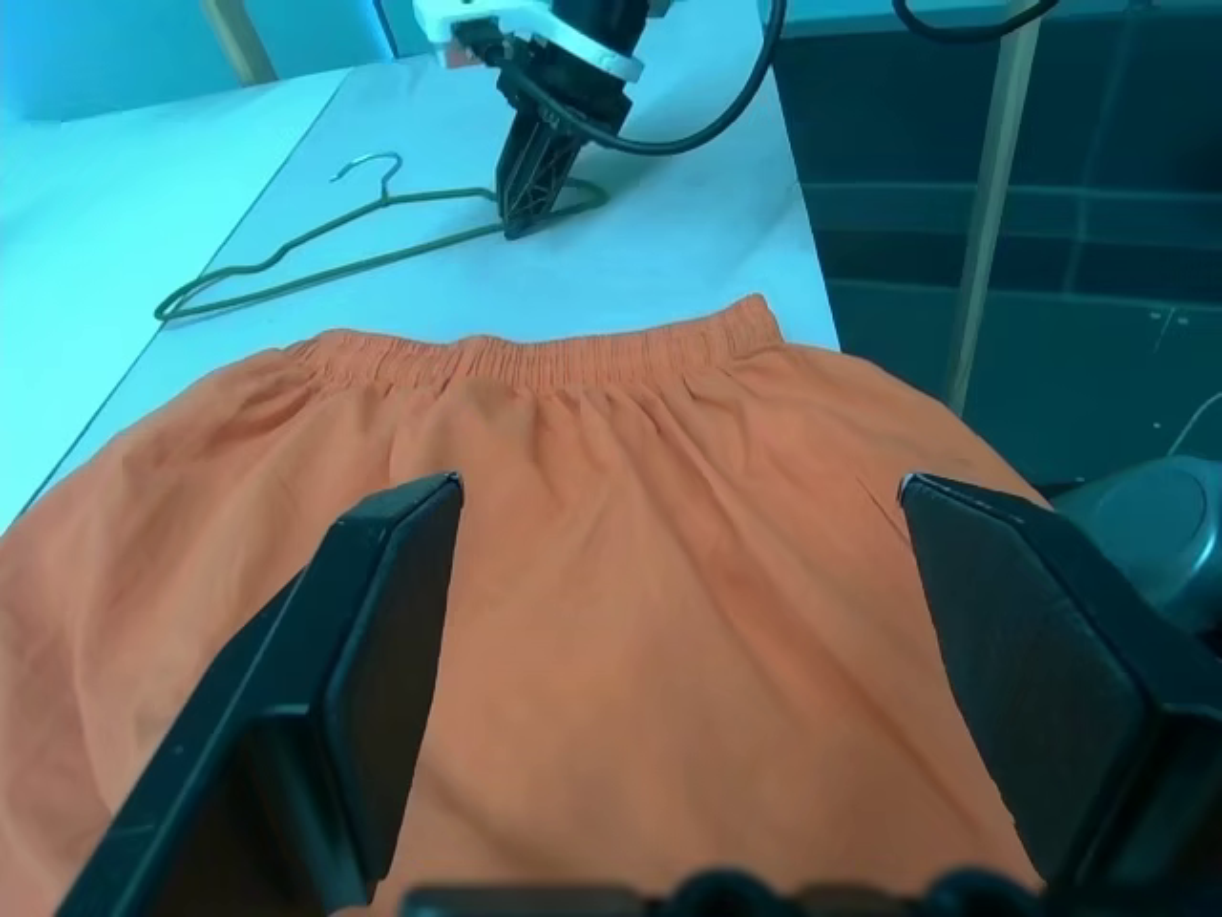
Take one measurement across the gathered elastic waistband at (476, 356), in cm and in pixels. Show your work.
True span: about 21.1 cm
Edge pixels: (313, 370), (778, 332)
Span in pixels = sqrt((778 - 313)^2 + (370 - 332)^2) = 467 px
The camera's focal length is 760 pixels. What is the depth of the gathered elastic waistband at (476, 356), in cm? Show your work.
Depth = focal length * true span / span in pixels = 760 * 21.1 / 467 = 34.3 cm
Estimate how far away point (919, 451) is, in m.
0.25
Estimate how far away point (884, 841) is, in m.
0.18
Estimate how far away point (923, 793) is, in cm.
18.3
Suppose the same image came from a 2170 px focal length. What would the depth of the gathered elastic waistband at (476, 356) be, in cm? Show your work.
Depth = focal length * true span / span in pixels = 2170 * 21.1 / 467 = 98.0 cm
